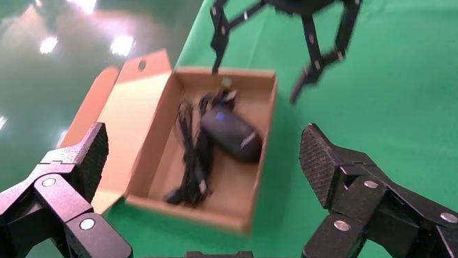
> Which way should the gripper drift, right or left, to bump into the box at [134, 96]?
Left
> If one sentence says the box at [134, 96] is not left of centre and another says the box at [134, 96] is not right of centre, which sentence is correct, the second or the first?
The second
